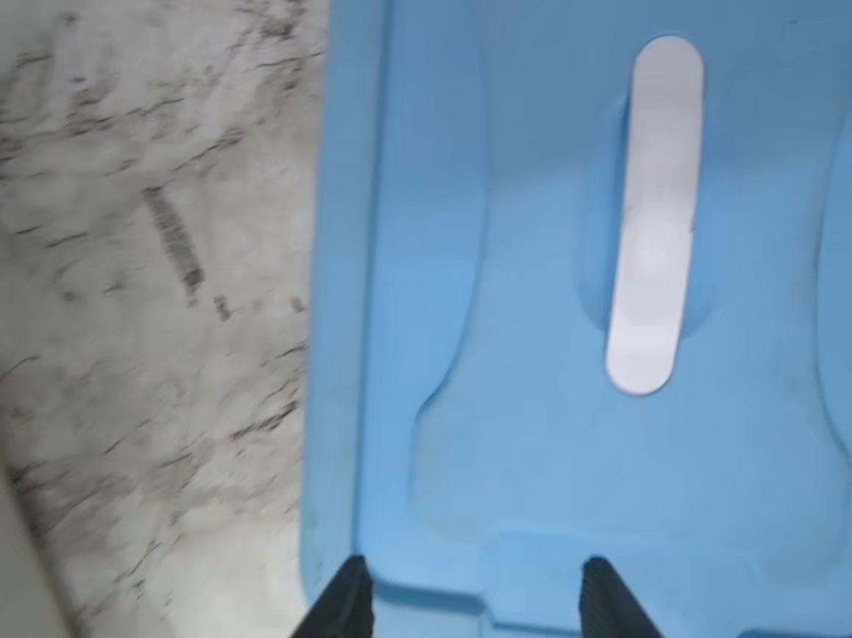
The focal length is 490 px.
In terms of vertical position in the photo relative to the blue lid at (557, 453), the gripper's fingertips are further down.
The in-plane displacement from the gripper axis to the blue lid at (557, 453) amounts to 3.0 cm to the right and 3.8 cm down.
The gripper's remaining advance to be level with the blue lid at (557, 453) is 7.6 cm.
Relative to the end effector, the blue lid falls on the right.
